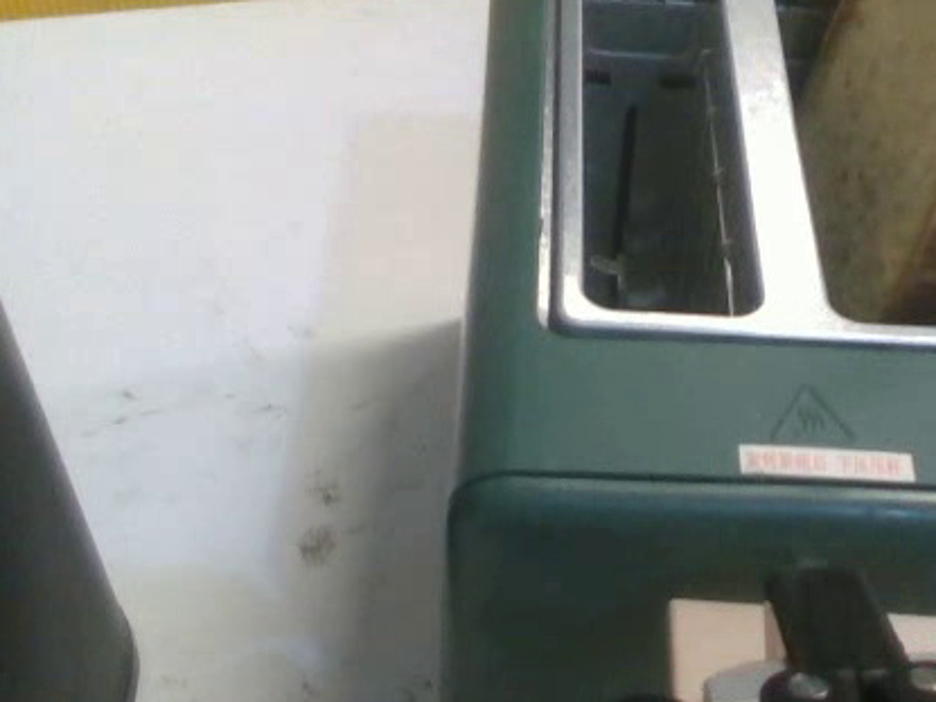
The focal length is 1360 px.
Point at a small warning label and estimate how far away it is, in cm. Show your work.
Pixel: (826, 459)
Edges: (738, 459), (913, 467)
Span in the image = sqrt((913 - 738)**2 + (467 - 459)**2) = 175 px
Actual span ~ 3.0 cm
Depth = focal length * actual span / span in the image = 1360 * 3.0 / 175 = 23.3 cm
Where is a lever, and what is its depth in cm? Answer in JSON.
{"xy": [722, 644], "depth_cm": 22.3}
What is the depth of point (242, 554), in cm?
39.9
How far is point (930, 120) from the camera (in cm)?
27.4
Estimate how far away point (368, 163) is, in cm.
52.7
